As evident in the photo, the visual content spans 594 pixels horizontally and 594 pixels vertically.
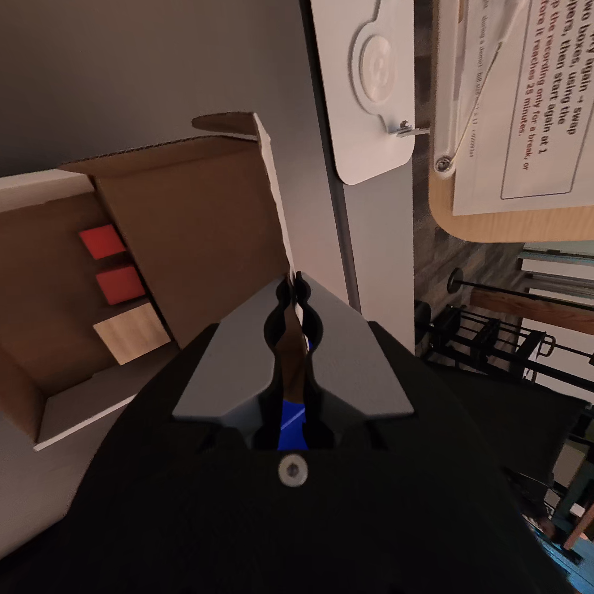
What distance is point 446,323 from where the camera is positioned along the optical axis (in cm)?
220.8

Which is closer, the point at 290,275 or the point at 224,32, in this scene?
the point at 290,275

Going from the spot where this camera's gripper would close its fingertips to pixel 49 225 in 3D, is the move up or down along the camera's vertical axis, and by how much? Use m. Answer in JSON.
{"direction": "up", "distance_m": 0.037}

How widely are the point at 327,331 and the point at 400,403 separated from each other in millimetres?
33

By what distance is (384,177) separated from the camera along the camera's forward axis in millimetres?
368

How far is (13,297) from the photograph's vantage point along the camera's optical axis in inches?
6.82

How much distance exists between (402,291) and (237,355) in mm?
467

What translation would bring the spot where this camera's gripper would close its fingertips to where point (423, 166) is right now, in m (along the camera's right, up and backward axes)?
(0.827, 0.837, -1.471)

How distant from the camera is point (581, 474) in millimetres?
1580

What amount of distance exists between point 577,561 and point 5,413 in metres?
6.88

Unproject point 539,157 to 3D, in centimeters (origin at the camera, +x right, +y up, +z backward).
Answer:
(17.8, 10.2, -18.3)

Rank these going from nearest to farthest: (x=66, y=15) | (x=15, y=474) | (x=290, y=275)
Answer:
1. (x=290, y=275)
2. (x=66, y=15)
3. (x=15, y=474)

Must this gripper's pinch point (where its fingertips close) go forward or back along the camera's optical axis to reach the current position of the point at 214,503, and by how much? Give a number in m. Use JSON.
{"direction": "back", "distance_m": 0.107}

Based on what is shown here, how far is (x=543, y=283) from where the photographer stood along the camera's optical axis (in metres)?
3.60

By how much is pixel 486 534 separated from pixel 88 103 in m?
0.28

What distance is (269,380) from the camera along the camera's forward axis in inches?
2.89

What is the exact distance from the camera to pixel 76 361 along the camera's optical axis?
204 millimetres

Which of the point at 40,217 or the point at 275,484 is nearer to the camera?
the point at 275,484

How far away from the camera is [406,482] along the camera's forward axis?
0.159ft

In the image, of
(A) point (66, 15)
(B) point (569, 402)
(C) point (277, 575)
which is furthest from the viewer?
(B) point (569, 402)

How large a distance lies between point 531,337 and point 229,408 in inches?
97.88

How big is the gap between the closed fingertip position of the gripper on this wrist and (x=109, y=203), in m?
0.13

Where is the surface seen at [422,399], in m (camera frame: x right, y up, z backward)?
(0.034, -0.028, -0.068)

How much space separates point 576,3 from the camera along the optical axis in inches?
5.67

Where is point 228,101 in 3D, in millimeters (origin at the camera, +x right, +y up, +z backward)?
(-62, 175, -223)

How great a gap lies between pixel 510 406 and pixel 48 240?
960 millimetres
